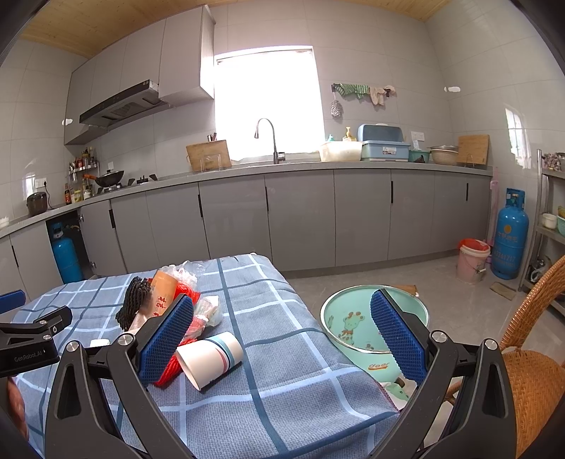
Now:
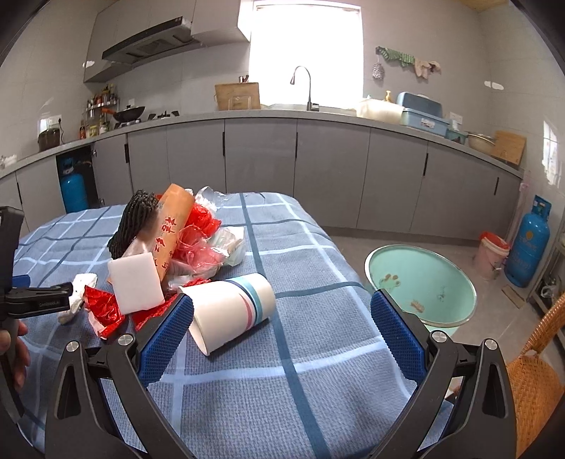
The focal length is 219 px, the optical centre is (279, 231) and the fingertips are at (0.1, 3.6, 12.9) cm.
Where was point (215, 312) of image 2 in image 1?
[200, 361]
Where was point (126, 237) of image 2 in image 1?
[130, 313]
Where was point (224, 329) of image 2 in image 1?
[208, 373]
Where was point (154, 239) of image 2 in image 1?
[152, 313]
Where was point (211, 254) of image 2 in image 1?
[195, 320]
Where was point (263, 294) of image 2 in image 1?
[233, 347]
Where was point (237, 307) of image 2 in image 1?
[215, 357]
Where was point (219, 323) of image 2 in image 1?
[203, 368]
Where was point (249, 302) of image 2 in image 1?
[223, 354]
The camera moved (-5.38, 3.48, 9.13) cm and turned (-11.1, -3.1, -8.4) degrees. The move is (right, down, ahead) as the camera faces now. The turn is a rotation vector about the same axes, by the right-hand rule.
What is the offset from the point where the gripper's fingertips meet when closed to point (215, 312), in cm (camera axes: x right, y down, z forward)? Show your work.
Same point in image 1: (200, 361)
Lens distortion: too large to triangulate
Depth ≈ 17.2 cm
Right of the camera ≈ -5.5 cm
Down from the camera ≈ 6.9 cm
From the fingertips = (right, down, depth) − fingertips = (-5.5, 6.9, 17.2) − (0.1, 3.6, 12.9) = (-5.6, 3.3, 4.3) cm
Between the fingers? no
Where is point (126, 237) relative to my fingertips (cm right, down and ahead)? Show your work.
Same point in image 1: (130, 313)
Lens distortion: too large to triangulate
Depth ≈ 23.4 cm
Right of the camera ≈ -20.0 cm
Down from the camera ≈ 0.8 cm
From the fingertips = (right, down, depth) − fingertips = (-20.0, 0.8, 23.4) − (0.1, 3.6, 12.9) = (-20.1, -2.8, 10.5) cm
Between the fingers? no
